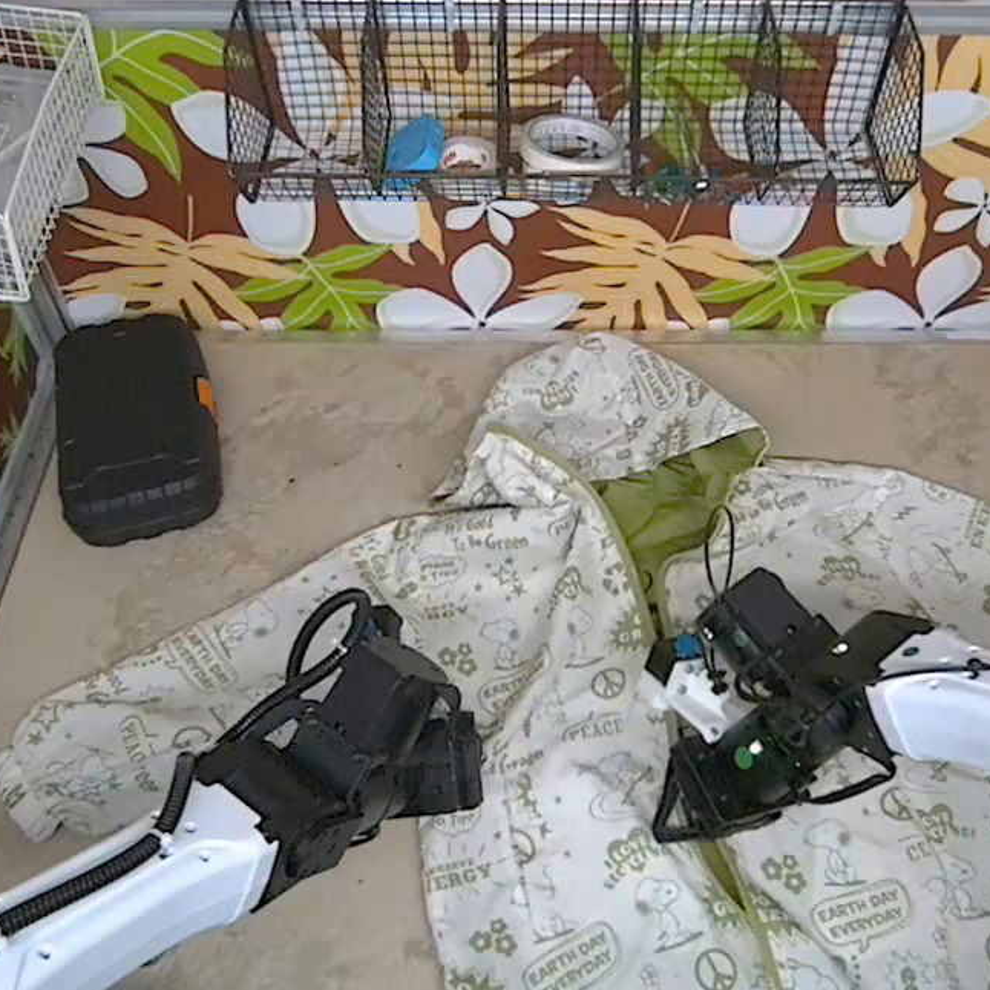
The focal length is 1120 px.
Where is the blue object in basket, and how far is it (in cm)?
(416, 146), 95.2 cm
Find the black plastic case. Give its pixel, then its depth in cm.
(134, 397), 110.6 cm
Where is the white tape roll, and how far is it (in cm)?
(552, 143), 100.7 cm
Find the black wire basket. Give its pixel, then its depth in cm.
(593, 78), 101.2 cm
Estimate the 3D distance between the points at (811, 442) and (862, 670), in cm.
53.1
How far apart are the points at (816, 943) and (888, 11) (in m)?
0.742
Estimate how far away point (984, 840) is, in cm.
88.3
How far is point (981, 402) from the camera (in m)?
1.188
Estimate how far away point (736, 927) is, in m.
0.839
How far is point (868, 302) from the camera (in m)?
1.248
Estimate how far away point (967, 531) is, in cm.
107.2
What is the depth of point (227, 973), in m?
0.827
